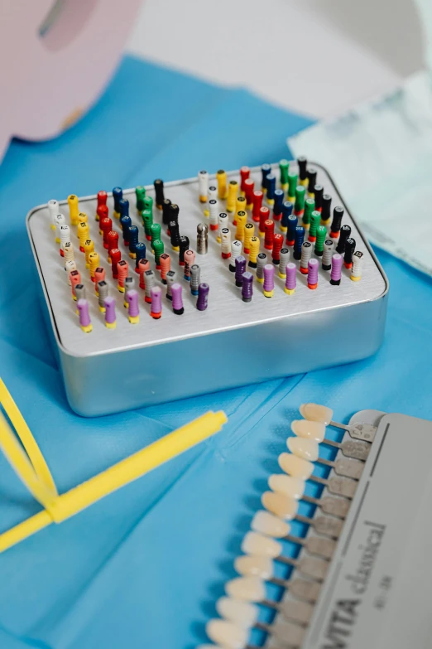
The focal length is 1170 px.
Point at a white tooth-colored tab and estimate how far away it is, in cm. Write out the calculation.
Position in the image: (270, 524)
Opposite edges: (253, 516), (289, 533)
Size in pixels = √((289 − 253)² + (533 − 516)²) = 40 px
True size ≈ 1.1 cm
Distance = focal length × true size / size in pixels = 1170 × 1.1 / 40 = 32.2 cm
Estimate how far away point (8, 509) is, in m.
0.335
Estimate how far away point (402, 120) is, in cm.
45.2
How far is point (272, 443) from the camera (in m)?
0.352
